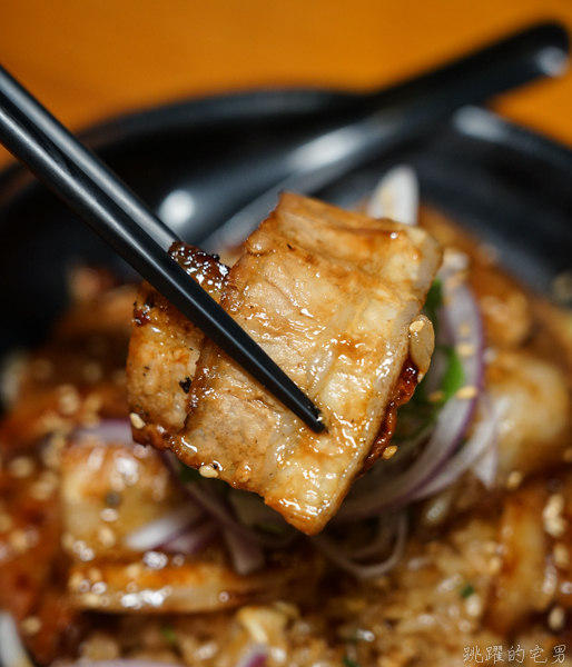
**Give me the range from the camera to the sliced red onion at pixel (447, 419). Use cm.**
around 16.2 centimetres

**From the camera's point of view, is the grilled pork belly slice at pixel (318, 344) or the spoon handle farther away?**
the spoon handle

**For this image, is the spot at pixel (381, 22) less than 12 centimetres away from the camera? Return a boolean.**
false

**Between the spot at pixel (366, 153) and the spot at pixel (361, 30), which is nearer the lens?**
the spot at pixel (366, 153)

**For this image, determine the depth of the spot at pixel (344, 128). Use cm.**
around 22.7 centimetres

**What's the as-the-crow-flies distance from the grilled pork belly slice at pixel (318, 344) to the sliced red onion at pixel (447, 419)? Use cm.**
around 4.4 centimetres

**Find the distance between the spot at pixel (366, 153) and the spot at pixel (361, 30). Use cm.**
around 7.8 centimetres

